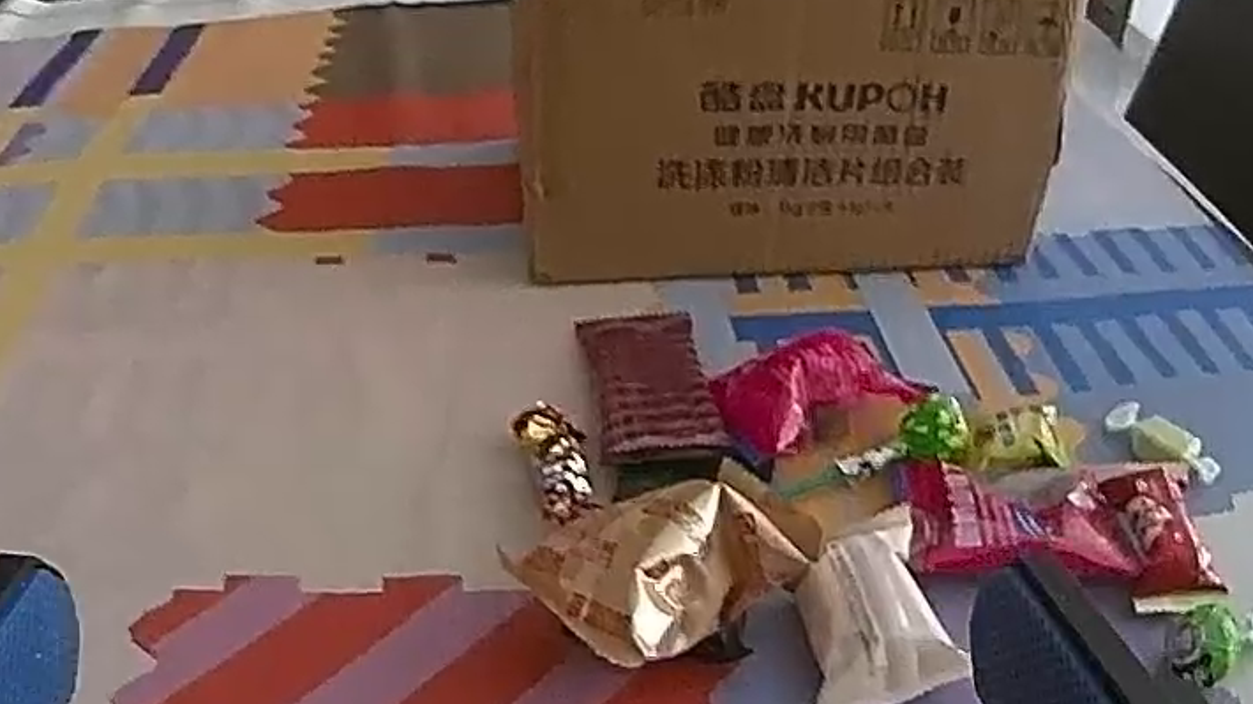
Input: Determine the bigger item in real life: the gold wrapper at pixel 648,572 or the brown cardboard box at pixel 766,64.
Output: The brown cardboard box
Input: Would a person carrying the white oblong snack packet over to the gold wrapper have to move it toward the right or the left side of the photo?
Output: Left
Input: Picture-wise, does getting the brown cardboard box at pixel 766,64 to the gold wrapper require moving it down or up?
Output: Down
